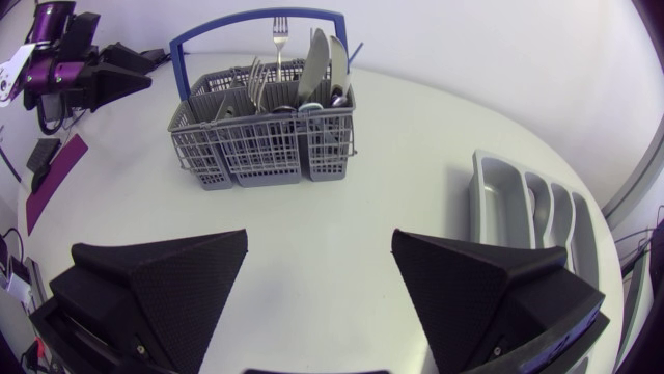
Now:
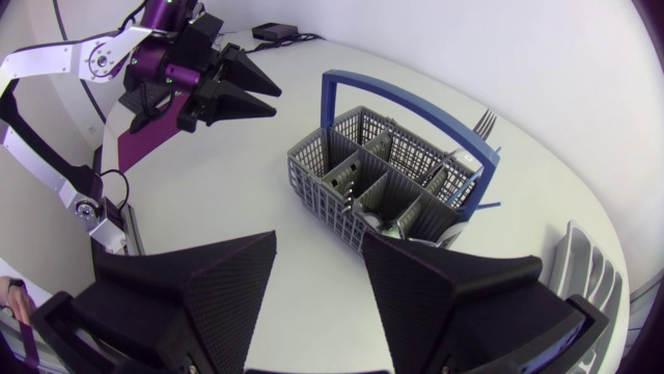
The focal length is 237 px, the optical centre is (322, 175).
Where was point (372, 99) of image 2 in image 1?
hidden
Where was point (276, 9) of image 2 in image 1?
[147, 36]
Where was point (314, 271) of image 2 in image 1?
hidden
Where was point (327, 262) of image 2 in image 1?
hidden
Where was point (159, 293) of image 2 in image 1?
on the gripper
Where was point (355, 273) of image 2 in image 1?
hidden
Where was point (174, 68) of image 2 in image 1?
moved
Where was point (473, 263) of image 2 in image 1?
on the gripper
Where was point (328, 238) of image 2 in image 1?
hidden
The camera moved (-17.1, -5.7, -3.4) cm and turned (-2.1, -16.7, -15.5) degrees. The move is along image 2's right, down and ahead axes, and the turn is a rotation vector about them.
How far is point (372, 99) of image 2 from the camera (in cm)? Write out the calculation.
Same point in image 1: hidden, so can't triangulate
Depth ~ 57.6 cm
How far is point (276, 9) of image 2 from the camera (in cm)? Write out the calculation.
Same point in image 1: (147, 36)
Lens distortion: too large to triangulate
Depth ~ 99.7 cm
